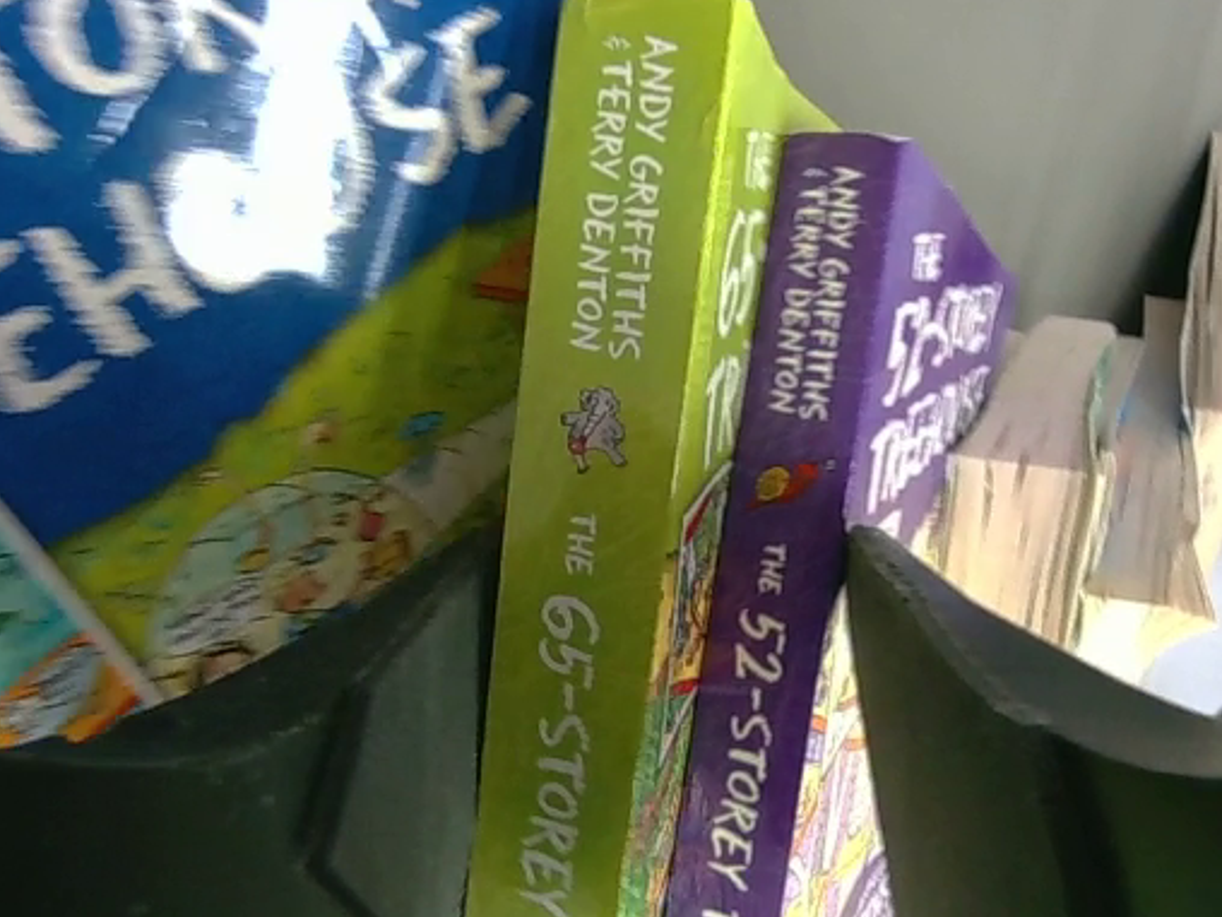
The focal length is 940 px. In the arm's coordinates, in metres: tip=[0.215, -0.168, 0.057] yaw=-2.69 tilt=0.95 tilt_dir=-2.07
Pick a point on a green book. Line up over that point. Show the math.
Green book: at (607, 569)
Where the gripper would land: (672, 548)
Gap right in the image ≈ -0.026 m
Gap up in the image ≈ 0.013 m (as if seen from straight overhead; perspective puts the point's pixel below the landing spot)
Image right, in the arm's axes = (cos(yaw), sin(yaw)) = (cos(-2.69), sin(-2.69)) = (-0.900, -0.436)
Image up, in the arm's axes = (-sin(yaw), cos(yaw)) = (0.436, -0.900)
Move = gap right * image right + gap up * image up = -0.026 * (-0.900, -0.436) + 0.013 * (0.436, -0.900) = (0.029, 0.000) m
New position = tip + move = (0.215, -0.168) + (0.029, 0.000) = (0.244, -0.168) m
Distance to move = sqrt(0.029^2 + 0.000^2) = 0.029 m
Lined up already (within 0.02 m)? 0.029 >= 0.02, so no
